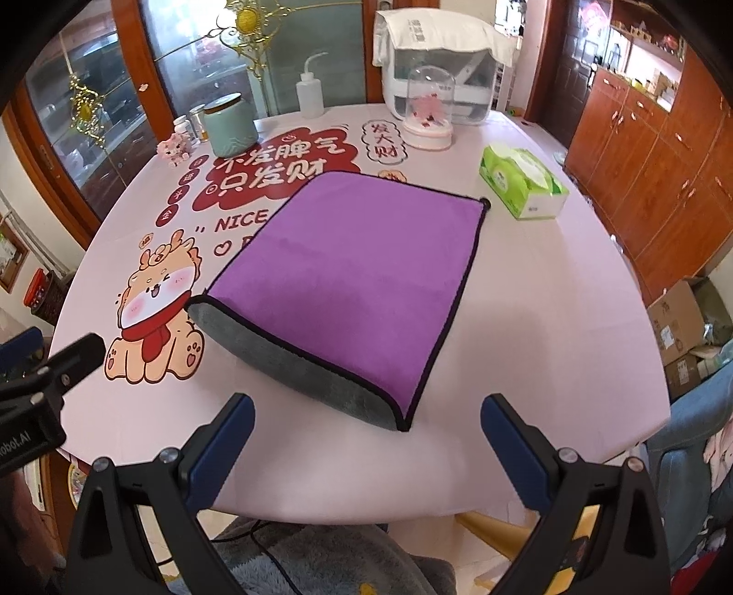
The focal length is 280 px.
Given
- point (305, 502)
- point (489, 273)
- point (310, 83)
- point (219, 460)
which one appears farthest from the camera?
point (310, 83)

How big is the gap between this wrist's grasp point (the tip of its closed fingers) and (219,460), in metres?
0.075

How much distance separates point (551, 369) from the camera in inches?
10.48

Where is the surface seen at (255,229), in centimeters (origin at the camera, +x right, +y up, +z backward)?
(-16.8, 12.8, -38.3)

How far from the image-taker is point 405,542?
0.753m

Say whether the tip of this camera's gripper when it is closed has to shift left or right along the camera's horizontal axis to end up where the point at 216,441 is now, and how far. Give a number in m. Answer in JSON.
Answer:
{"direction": "left", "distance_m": 0.052}

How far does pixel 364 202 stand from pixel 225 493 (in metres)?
0.414

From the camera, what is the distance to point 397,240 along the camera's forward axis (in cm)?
35.2

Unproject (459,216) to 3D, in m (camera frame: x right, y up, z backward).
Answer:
(0.132, 0.142, -0.369)

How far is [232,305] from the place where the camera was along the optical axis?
315mm

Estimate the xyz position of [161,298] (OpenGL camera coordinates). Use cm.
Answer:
(-30.5, 2.5, -33.3)

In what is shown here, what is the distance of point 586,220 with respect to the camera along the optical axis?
385 mm

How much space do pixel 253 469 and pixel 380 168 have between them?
19.02 inches

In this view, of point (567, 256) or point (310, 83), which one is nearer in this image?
point (567, 256)

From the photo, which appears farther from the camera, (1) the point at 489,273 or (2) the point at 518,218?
(2) the point at 518,218

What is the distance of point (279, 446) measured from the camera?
24.4 cm

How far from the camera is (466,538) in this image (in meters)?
0.738

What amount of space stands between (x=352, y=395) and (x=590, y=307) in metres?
0.340

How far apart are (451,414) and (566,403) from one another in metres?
0.141

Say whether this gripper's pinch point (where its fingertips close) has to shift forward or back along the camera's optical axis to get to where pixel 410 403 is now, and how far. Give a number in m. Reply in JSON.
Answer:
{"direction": "forward", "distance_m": 0.128}

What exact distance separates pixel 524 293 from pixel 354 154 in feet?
1.289

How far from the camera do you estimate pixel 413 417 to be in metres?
0.250

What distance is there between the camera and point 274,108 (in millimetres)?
634

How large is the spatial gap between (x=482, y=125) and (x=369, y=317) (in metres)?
0.622

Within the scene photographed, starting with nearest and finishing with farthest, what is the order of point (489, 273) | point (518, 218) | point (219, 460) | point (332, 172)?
point (219, 460) < point (489, 273) < point (518, 218) < point (332, 172)

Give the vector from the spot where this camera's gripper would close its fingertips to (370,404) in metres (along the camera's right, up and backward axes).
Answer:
(0.002, -0.043, -0.113)
